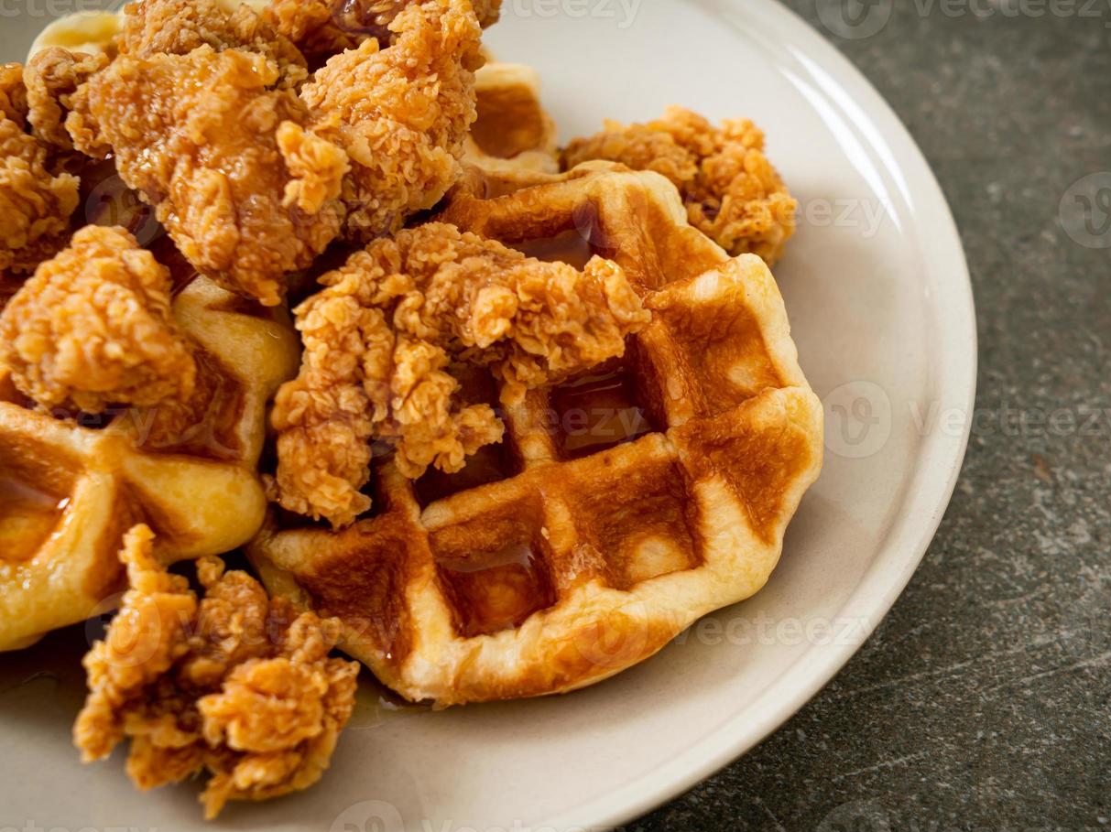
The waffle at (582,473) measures 4 inches across.
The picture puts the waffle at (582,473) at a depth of 11 inches.
